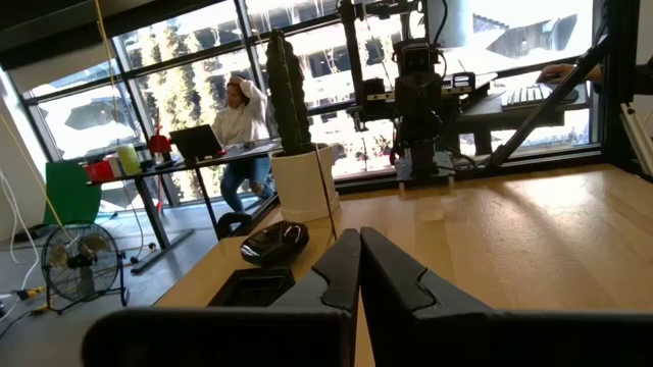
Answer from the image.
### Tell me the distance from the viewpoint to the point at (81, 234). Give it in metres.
~2.241 metres

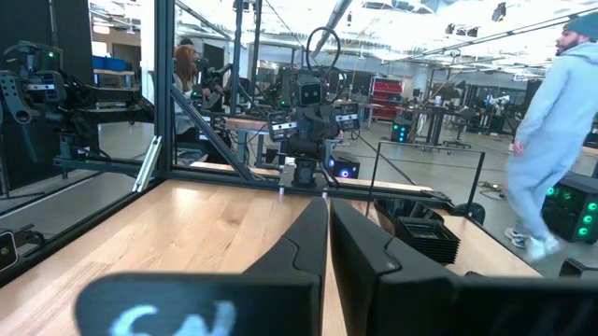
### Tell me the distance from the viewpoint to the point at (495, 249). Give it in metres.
~0.479 metres

